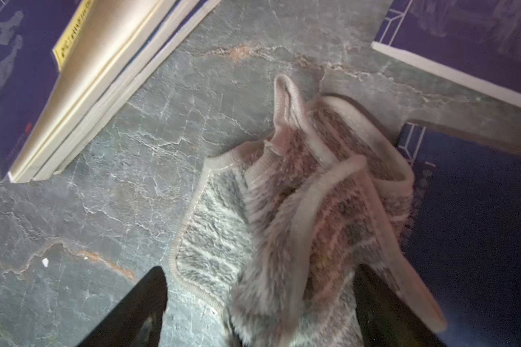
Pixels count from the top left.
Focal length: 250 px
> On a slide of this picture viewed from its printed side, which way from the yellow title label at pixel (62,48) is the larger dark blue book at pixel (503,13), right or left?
right
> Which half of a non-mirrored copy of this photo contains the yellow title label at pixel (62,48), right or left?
left
